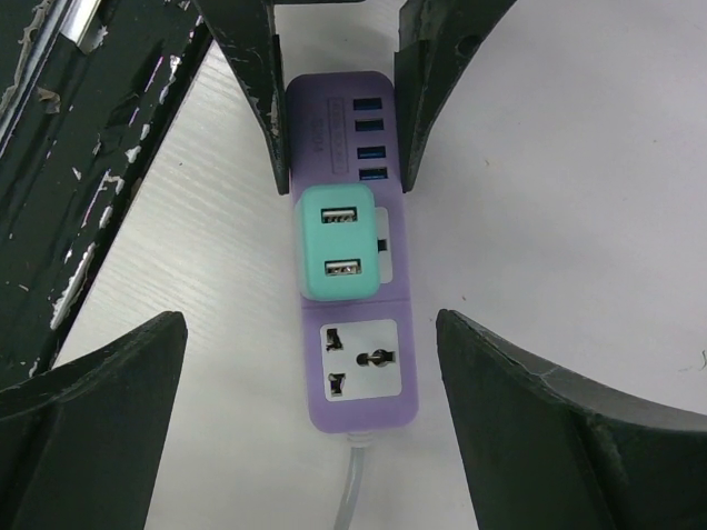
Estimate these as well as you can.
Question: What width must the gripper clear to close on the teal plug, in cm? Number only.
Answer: 2.7

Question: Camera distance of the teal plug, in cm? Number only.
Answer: 16.5

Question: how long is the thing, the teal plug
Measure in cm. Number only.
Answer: 4.0

